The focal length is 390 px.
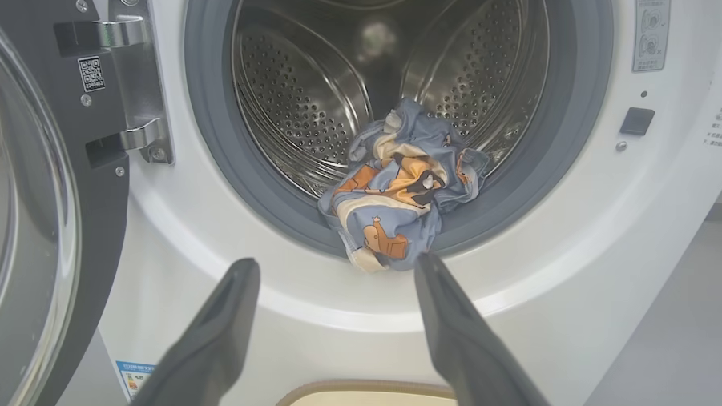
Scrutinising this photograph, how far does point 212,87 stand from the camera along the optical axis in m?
0.32

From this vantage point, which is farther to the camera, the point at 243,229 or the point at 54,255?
the point at 243,229

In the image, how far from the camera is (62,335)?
0.843 ft

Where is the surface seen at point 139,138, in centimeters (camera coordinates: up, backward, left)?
(5.0, -30.1, 17.1)

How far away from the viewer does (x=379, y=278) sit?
0.40 m

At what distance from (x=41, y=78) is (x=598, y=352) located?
54.5 centimetres

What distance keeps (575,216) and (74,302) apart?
1.356 feet

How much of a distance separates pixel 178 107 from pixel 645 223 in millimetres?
410

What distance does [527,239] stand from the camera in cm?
37.8

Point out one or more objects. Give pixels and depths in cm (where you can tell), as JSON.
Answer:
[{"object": "grey gasket", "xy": [560, 126], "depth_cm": 32.8}, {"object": "clothes", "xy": [400, 192]}]

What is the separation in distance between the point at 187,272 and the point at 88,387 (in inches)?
10.82

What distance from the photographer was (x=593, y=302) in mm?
395

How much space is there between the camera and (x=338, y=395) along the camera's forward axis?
0.46 meters

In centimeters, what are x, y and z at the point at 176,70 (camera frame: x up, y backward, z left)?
(10.3, -30.5, 14.3)

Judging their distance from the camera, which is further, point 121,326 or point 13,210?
point 121,326

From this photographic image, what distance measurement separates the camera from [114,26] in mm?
263

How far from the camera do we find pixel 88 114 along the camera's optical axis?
0.25 metres

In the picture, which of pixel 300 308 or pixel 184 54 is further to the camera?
pixel 300 308
